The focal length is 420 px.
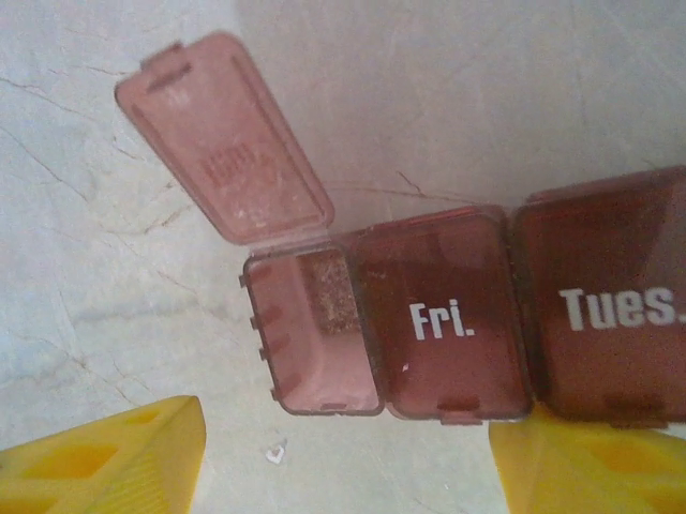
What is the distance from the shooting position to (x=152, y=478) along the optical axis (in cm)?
7.0

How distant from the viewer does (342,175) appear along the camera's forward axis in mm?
102

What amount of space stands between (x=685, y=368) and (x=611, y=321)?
0.46 inches

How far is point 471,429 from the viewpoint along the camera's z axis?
102mm

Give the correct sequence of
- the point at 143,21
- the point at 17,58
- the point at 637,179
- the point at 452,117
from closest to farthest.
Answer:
the point at 637,179 → the point at 452,117 → the point at 143,21 → the point at 17,58

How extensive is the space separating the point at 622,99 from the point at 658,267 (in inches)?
1.39

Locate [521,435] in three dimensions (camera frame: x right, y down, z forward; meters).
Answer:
(0.035, 0.034, 0.079)

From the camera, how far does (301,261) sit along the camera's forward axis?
89mm

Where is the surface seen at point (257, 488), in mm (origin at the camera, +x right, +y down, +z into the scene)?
(-26, 76, 137)

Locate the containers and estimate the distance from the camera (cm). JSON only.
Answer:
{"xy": [449, 320], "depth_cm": 7.5}

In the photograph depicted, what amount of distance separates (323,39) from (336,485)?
121 millimetres

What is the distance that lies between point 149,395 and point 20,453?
8.8 cm

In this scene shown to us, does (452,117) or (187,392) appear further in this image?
(187,392)

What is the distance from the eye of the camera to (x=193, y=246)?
127mm

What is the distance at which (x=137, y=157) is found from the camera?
0.420 feet

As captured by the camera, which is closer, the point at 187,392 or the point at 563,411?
the point at 563,411

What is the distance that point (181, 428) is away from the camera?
8.1 centimetres

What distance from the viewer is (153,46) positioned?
0.117 m
